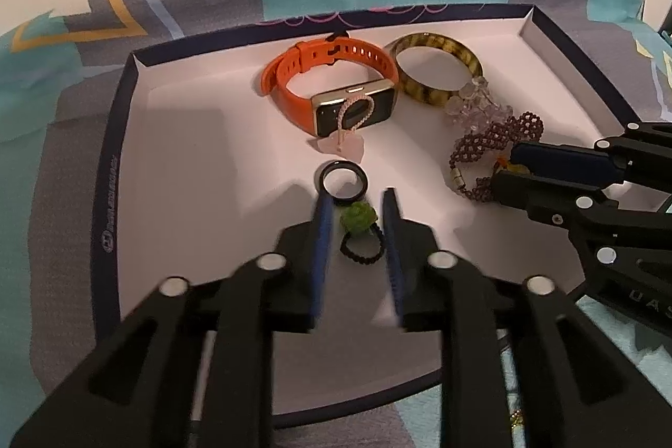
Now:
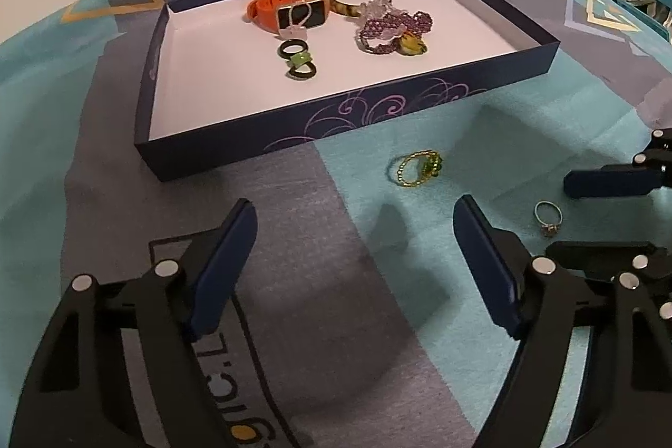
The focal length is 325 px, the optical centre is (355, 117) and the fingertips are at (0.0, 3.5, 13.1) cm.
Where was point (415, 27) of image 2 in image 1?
[523, 141]
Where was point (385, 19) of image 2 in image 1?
[489, 133]
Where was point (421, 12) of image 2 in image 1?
[529, 113]
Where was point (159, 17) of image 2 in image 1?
[123, 75]
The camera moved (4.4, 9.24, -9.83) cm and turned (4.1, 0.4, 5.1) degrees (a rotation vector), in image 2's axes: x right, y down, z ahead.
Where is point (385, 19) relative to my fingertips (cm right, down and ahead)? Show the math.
Same point in image 1: (489, 133)
Lens distortion: small
Without the rotation = (489, 133) rotated by (-4.1, -0.4, -5.1) degrees = (489, 144)
Parallax in y = 144 − 19 = 125 px
Pixels from centre = 144 − 117 = 27 px
Depth = (focal length × move down − pixels from centre × move ahead) ÷ parallax = (325 × 9.24 − 27 × (-9.83)) ÷ 125 = (3003 − (-265.41)) ÷ 125 = 3268.41 ÷ 125 = 26.1 cm
Right of the camera ≈ 2.5 cm
Down from the camera ≈ -8.1 cm
Offset = (right, down, depth) − fingertips = (2.5, -8.1, 26.1) − (0.0, 3.5, 13.1) = (2.5, -11.6, 13.0) cm
Between the fingers? no
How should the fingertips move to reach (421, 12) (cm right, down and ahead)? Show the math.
Same point in image 1: (529, 113)
Lens distortion: large, but it has little effect on this depth
Without the rotation = (529, 113) rotated by (-4.1, -0.4, -5.1) degrees = (526, 121)
Parallax in y = 121 − 12 = 109 px
Pixels from centre = 121 − 117 = 4 px
Depth = (focal length × move down − pixels from centre × move ahead) ÷ parallax = (325 × 9.24 − 4 × (-9.83)) ÷ 109 = (3003 − (-39.32)) ÷ 109 = 3042.32 ÷ 109 = 27.9 cm
Right of the camera ≈ 6.0 cm
Down from the camera ≈ -9.5 cm
Offset = (right, down, depth) − fingertips = (6.0, -9.5, 27.9) − (0.0, 3.5, 13.1) = (6.0, -13.0, 14.8) cm
Between the fingers? no
